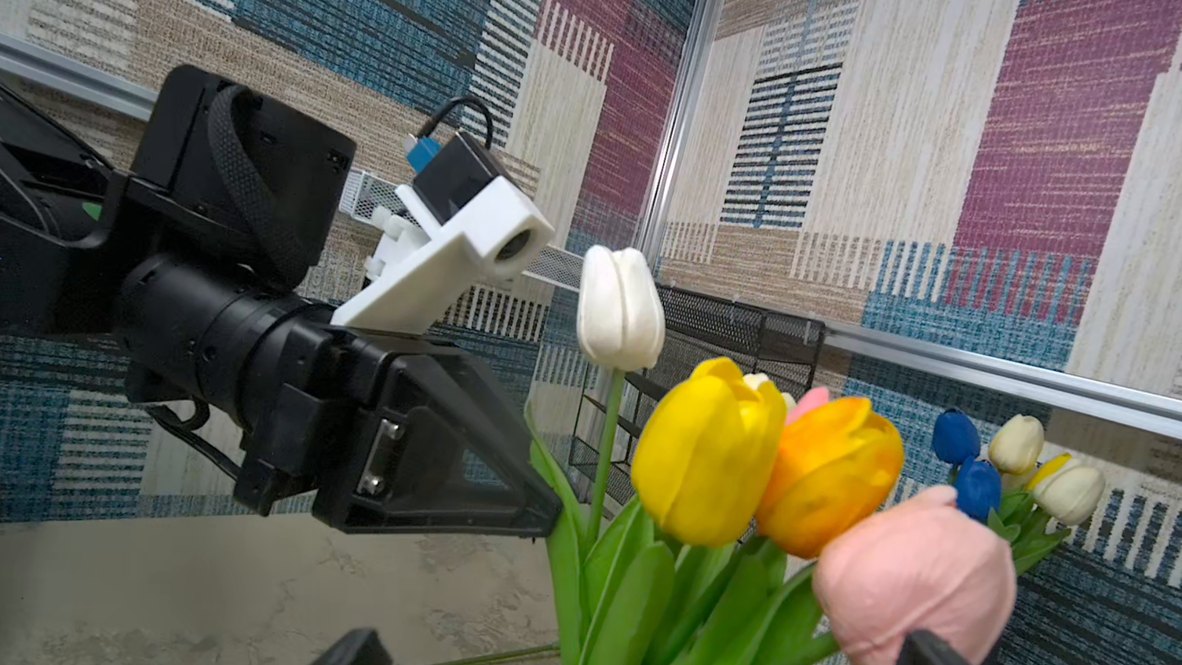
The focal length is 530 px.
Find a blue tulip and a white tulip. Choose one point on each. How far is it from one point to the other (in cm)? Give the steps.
Blue tulip: pixel (955, 434), depth ≈ 43.1 cm
White tulip: pixel (1018, 443), depth ≈ 42.1 cm
Offset in the image plane ≈ 4.4 cm
Depth offset = 43.1 − 42.1 = 1.0 cm
Total distance = √(offset in the image plane² + depth offset²) = √(4.4² + 1.0²) = 4.5 cm
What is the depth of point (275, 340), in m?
0.201
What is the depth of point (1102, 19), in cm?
51.8
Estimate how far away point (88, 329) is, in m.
0.216
